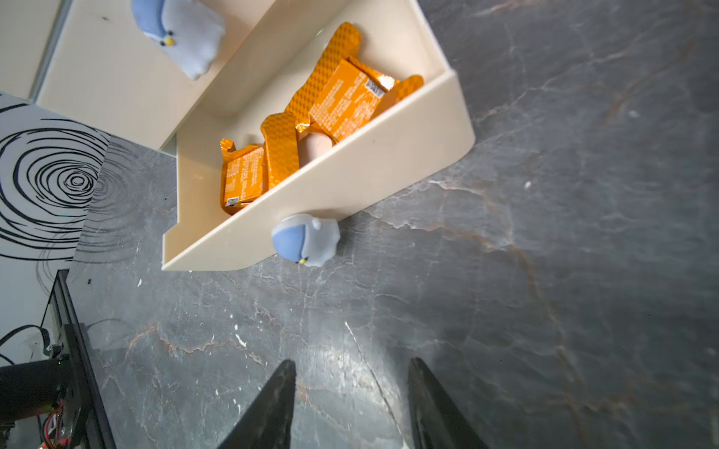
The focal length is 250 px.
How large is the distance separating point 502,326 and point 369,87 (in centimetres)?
11.1

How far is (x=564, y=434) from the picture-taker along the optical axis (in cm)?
7.9

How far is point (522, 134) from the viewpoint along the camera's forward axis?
0.330 feet

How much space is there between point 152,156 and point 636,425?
46.9 cm

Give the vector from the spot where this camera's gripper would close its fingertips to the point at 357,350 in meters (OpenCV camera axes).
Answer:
(0.002, 0.007, 0.029)

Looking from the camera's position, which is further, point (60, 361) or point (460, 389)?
point (60, 361)

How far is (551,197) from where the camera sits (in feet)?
0.30

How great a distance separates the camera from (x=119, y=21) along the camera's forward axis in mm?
106

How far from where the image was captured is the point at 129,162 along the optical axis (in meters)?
0.40

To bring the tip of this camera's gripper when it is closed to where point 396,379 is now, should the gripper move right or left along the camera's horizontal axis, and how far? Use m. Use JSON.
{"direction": "right", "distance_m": 0.019}

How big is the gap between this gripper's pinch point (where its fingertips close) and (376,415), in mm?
36

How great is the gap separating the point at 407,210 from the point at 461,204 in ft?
0.08

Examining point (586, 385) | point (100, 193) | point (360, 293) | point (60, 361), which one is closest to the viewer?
point (586, 385)

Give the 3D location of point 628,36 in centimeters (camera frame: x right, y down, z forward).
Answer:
(9.7, -6.1, 8.8)

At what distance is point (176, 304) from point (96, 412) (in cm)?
19.7

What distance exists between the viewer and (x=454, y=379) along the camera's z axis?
99mm

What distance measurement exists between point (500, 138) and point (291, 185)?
0.289ft

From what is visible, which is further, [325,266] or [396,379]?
[325,266]

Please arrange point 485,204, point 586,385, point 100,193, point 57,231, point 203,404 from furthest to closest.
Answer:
point 57,231 → point 100,193 → point 203,404 → point 485,204 → point 586,385

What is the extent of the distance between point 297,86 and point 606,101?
165 mm

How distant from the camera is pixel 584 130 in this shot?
3.55 inches

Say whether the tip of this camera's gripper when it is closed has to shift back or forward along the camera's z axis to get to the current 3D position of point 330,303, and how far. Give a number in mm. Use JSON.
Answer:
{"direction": "forward", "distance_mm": 43}

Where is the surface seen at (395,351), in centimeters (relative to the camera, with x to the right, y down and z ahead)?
(2.0, 5.4, 11.4)

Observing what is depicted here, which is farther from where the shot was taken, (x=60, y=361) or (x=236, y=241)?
(x=60, y=361)

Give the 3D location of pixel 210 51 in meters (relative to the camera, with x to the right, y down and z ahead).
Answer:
(-0.059, -0.067, 0.105)

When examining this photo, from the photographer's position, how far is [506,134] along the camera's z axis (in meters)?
0.10

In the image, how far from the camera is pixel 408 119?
0.08 m
